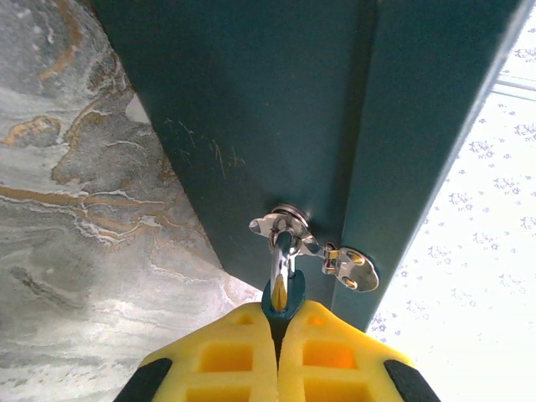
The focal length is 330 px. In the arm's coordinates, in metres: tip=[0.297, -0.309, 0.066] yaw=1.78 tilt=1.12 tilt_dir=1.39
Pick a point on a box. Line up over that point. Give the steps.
Box: at (276, 109)
Going straight down, the gripper lands at: (142, 256)
Gap right in the image ≈ 0.021 m
Gap up in the image ≈ 0.055 m
Image right, in the arm's axes = (cos(yaw), sin(yaw)) = (cos(1.78), sin(1.78)) = (-0.208, 0.978)
Image up, in the arm's axes = (-sin(yaw), cos(yaw)) = (-0.978, -0.208)
Move = gap right * image right + gap up * image up = 0.021 * (-0.208, 0.978) + 0.055 * (-0.978, -0.208) = (-0.058, 0.009) m
Target = tip + move = (0.297, -0.309) + (-0.058, 0.009) = (0.239, -0.300) m
Distance to move = sqrt((-0.058)^2 + 0.009^2) = 0.059 m
Lined up before moving (within 0.02 m)? 0.059 >= 0.02, so no
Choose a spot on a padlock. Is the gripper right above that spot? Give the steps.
Padlock: at (283, 299)
Going straight down, the gripper lands at: (142, 256)
Gap right in the image ≈ 0.002 m
Gap up in the image ≈ 0.013 m (measured parallel to the ground, though from here the point appears below the landing spot)
Image right, in the arm's axes = (cos(yaw), sin(yaw)) = (cos(1.78), sin(1.78)) = (-0.208, 0.978)
Image up, in the arm's axes = (-sin(yaw), cos(yaw)) = (-0.978, -0.208)
Move = gap right * image right + gap up * image up = 0.002 * (-0.208, 0.978) + 0.013 * (-0.978, -0.208) = (-0.013, -0.001) m
Target = tip + move = (0.297, -0.309) + (-0.013, -0.001) = (0.284, -0.310) m
Distance to move = sqrt((-0.013)^2 + (-0.001)^2) = 0.013 m
Lined up (within 0.02 m)? 0.013 < 0.02, so yes
